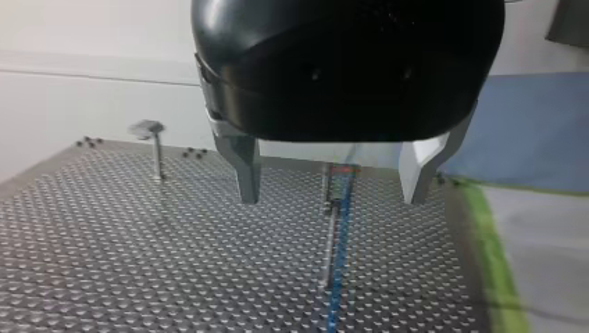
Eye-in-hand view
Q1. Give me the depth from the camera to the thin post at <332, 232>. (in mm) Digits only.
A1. 505

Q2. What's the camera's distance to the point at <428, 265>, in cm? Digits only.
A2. 58.8

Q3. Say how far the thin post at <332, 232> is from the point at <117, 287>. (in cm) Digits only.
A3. 27.0

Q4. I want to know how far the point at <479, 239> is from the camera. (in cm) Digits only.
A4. 65.6

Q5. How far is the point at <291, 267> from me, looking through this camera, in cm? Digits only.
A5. 56.9

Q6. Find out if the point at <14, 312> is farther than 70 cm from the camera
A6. No

